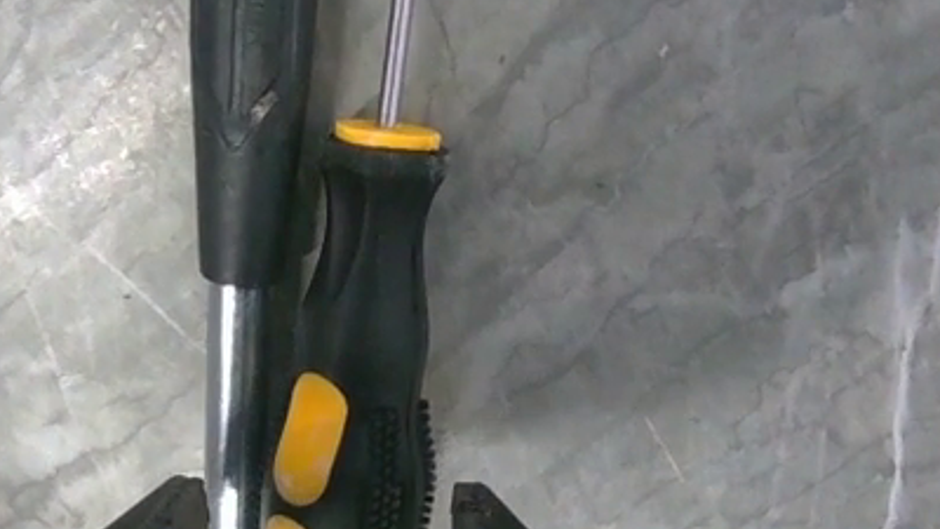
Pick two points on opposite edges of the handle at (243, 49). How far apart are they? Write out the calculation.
Physical span ≈ 1.6 cm
Endpoints: (191, 49), (311, 49)
Apparent span = 311 - 191 = 120 px
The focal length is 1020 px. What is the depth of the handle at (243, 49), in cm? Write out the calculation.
Distance from the camera = focal length * physical span / apparent span = 1020 * 1.6 / 120 = 13.6 cm
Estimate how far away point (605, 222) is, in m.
0.149
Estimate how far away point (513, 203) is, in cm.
14.9
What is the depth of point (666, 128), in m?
0.143
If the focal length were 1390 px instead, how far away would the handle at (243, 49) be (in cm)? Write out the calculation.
Distance from the camera = focal length * physical span / apparent span = 1390 * 1.6 / 120 = 18.5 cm
